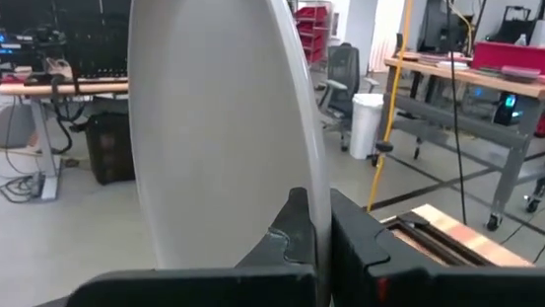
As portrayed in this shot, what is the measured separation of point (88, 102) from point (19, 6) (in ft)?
5.788

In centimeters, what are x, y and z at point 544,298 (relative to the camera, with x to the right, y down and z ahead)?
(3.1, 1.7, 3.5)

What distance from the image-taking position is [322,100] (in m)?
3.462

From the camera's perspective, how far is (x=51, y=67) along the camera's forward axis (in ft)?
6.992

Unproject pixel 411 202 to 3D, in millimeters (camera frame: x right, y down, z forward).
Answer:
(1103, 391, 2483)

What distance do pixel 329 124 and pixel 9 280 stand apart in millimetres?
2916

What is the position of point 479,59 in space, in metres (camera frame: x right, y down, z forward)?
(1.456, -0.659, 2.158)

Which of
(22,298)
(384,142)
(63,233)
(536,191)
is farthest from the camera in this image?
(536,191)

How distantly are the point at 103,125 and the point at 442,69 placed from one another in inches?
95.57

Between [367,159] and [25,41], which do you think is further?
[367,159]

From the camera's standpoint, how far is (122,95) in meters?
2.268

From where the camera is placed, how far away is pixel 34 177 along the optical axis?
2.448 meters

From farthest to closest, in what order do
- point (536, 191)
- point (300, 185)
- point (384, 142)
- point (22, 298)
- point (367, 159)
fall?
1. point (367, 159)
2. point (536, 191)
3. point (22, 298)
4. point (384, 142)
5. point (300, 185)

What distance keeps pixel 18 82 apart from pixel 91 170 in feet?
2.883

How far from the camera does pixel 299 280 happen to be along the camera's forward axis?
35 millimetres

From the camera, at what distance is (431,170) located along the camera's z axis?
304.7cm

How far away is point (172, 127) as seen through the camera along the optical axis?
0.192 m

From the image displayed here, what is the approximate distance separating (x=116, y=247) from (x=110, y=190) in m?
0.668

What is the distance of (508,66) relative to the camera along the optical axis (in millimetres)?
1973

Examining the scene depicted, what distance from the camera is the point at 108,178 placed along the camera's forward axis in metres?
2.443

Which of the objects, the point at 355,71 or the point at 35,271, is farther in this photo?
the point at 355,71

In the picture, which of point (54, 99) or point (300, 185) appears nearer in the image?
point (300, 185)

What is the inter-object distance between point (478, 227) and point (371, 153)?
1.162 metres
